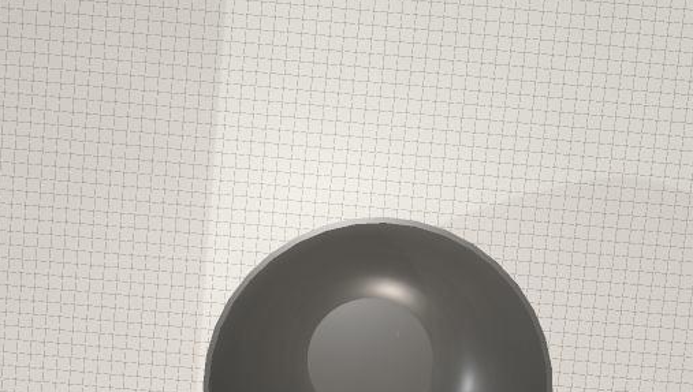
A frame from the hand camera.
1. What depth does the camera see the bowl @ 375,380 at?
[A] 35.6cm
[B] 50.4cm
[B]
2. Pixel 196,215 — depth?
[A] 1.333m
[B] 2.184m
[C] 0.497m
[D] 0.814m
[C]
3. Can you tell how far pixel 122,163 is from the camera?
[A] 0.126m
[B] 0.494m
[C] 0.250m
[B]
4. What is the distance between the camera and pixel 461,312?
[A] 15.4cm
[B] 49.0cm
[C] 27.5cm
[B]
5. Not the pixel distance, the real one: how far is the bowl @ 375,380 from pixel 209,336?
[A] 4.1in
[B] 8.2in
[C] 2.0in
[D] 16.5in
[A]
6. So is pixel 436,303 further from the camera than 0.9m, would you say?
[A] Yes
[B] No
[B]
